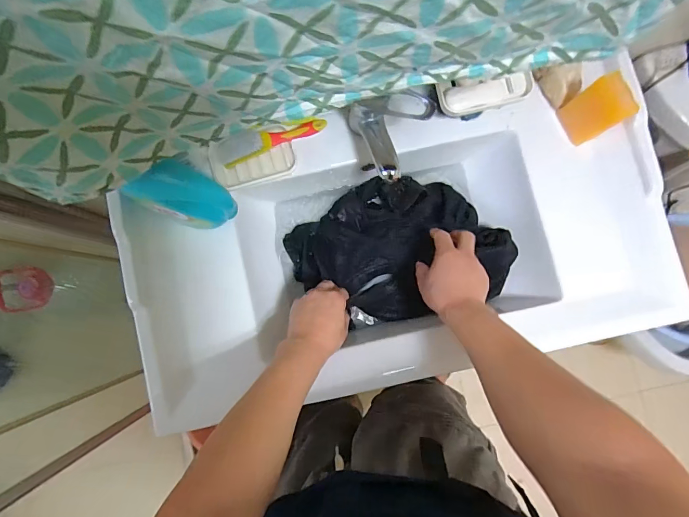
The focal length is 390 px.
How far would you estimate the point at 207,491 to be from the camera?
0.317 meters

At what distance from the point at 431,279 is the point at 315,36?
1.238 feet

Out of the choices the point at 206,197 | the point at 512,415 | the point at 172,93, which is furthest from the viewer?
the point at 206,197

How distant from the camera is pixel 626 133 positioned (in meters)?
0.619

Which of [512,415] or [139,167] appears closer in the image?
[139,167]

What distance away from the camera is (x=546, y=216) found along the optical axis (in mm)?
700

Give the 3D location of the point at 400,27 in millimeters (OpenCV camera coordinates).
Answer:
(36, -151, 259)

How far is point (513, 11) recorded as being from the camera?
26.0 centimetres

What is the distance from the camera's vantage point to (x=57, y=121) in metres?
0.249

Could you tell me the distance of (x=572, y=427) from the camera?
33.6 centimetres

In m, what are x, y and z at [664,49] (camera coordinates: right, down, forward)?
(0.597, -0.393, 0.778)

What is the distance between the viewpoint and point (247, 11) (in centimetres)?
21.7

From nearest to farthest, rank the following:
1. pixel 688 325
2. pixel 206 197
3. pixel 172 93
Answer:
pixel 172 93 < pixel 206 197 < pixel 688 325

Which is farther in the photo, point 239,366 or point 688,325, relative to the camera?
point 688,325

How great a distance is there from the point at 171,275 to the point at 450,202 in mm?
482

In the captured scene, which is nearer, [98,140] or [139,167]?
[98,140]

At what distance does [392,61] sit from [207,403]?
511 millimetres

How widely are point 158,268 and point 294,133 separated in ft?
0.967

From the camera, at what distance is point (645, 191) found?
24.25 inches

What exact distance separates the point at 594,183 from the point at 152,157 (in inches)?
25.82

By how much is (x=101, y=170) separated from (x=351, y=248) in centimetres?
44.4

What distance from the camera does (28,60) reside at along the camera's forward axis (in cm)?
20.1

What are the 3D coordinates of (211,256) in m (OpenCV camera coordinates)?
(-0.211, -0.003, 0.604)
